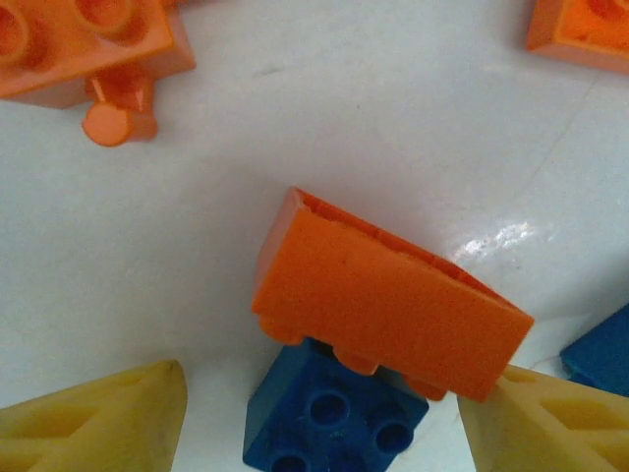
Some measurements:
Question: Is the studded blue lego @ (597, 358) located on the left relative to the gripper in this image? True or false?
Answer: False.

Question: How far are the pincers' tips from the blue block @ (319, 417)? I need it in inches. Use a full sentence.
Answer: The gap from the gripper tips to the blue block @ (319, 417) is around 0.5 in.

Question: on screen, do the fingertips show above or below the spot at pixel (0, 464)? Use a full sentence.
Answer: The fingertips appear above the spot at pixel (0, 464) in the photo.

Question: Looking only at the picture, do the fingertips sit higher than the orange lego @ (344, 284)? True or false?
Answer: False.

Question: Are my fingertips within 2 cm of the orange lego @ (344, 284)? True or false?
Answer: False.

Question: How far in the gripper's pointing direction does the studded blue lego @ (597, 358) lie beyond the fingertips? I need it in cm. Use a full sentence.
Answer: Along where the gripper points, the separation between its tips and the studded blue lego @ (597, 358) is 0.8 cm.

